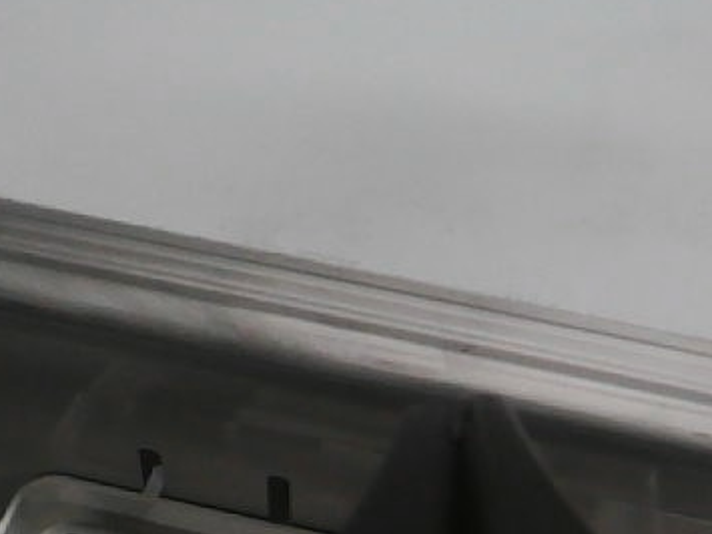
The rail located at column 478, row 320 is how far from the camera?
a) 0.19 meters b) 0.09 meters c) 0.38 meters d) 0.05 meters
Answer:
a
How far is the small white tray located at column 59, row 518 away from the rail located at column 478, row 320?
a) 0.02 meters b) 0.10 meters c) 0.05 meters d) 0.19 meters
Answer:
d
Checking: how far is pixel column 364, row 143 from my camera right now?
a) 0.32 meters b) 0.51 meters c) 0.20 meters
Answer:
c
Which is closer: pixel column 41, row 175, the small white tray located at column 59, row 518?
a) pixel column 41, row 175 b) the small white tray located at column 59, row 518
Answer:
a
